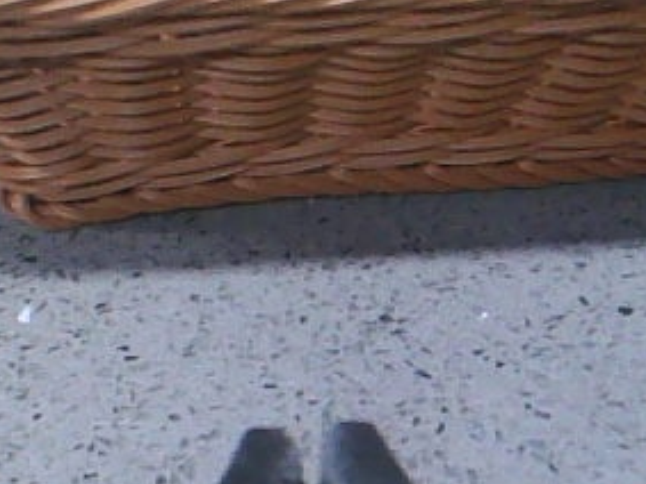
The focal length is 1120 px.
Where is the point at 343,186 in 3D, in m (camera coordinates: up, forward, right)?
(0.012, 0.237, 0.004)

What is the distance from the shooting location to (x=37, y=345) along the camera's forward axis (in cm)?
20.9

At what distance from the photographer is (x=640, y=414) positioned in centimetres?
19.1

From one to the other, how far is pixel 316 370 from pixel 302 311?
1.7cm

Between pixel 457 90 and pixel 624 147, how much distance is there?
0.045m

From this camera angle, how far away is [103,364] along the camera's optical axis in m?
0.204

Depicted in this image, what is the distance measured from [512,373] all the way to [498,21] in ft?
0.202

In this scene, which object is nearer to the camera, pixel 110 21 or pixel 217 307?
pixel 110 21

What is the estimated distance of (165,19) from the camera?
0.185 meters

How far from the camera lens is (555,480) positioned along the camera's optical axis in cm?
18.0

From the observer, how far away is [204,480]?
181 millimetres

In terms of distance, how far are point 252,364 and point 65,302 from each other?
0.042 m

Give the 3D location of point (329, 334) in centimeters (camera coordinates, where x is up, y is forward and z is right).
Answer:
(-1.7, 21.0, 0.1)

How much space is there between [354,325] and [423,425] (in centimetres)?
2.8

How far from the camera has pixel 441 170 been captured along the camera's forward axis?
0.236 metres

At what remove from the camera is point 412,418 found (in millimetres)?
191

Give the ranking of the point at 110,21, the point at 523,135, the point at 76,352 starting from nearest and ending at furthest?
1. the point at 110,21
2. the point at 76,352
3. the point at 523,135

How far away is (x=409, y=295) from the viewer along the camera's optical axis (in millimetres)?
219

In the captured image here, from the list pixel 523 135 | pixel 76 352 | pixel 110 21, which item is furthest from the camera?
pixel 523 135

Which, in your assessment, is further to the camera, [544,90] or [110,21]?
[544,90]

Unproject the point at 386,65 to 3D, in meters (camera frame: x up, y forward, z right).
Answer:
(0.032, 0.204, 0.012)

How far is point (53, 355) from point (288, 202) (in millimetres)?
64

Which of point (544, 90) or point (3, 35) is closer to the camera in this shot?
point (3, 35)
